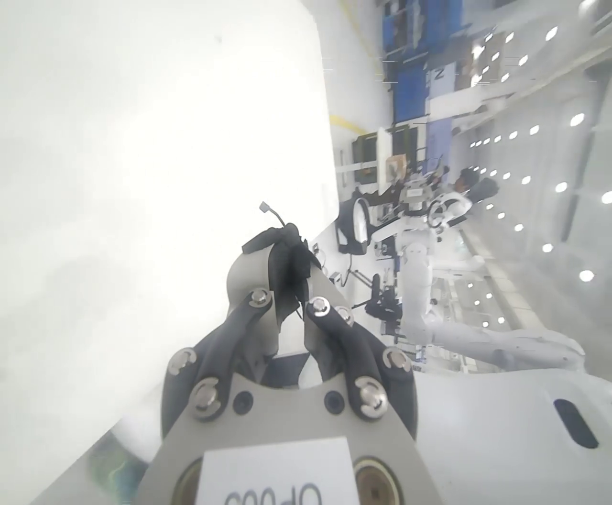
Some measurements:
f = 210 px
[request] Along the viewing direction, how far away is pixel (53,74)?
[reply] 0.18 meters
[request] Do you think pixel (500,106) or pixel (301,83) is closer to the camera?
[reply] Pixel (301,83)
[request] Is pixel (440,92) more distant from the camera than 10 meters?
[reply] No
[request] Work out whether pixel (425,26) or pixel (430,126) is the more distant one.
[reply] Pixel (430,126)
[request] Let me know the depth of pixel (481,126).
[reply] 5.38 meters
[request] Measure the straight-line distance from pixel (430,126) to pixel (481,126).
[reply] 1.32 meters
